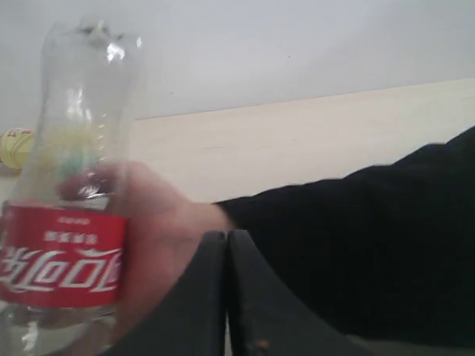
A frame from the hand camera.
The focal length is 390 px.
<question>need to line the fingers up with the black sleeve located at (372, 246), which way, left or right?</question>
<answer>right</answer>
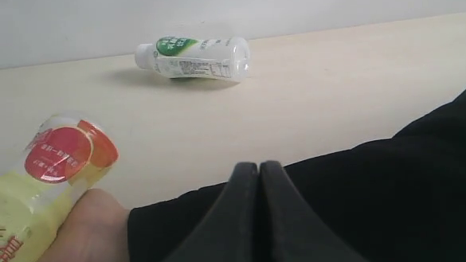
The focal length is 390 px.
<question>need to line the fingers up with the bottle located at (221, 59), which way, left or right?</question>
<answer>left</answer>
